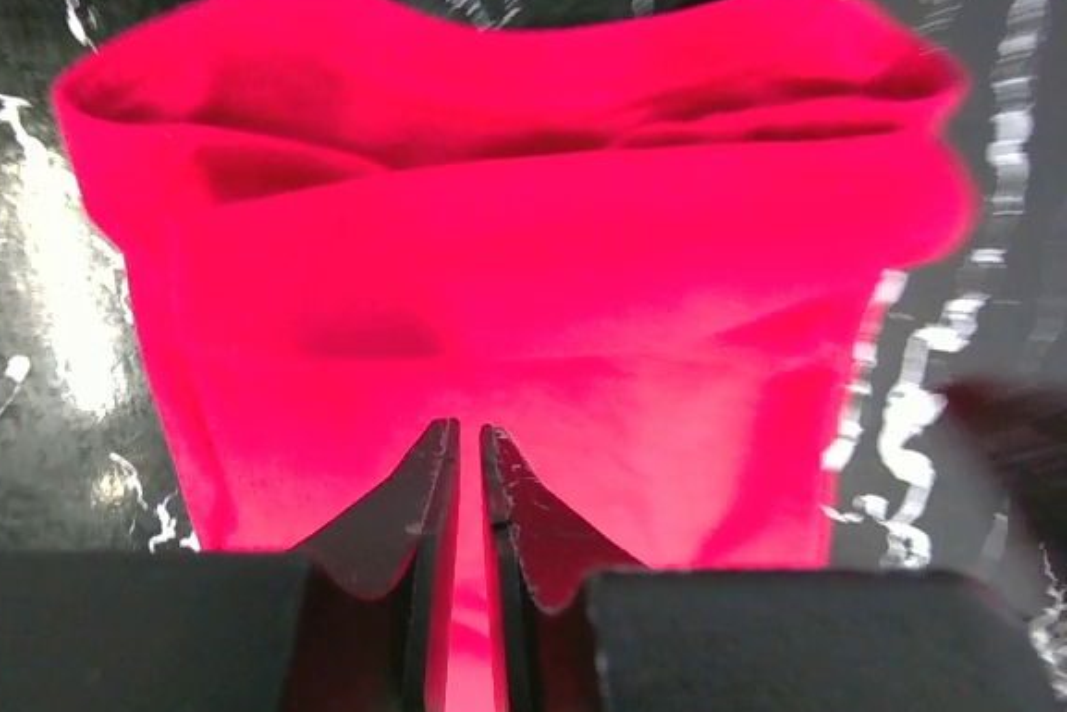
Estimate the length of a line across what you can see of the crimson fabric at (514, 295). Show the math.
True size ≈ 22.5 cm
Edge pixels: (161, 415), (947, 149)
Size in pixels = √((947 − 161)² + (415 − 149)²) = 830 px
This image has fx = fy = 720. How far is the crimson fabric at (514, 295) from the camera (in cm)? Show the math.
Distance = focal length × true size / size in pixels = 720 × 22.5 / 830 = 19.5 cm
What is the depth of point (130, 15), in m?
0.163
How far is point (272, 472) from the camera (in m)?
0.188
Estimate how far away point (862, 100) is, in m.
0.200
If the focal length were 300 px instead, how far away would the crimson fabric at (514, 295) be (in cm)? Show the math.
Distance = focal length × true size / size in pixels = 300 × 22.5 / 830 = 8.1 cm
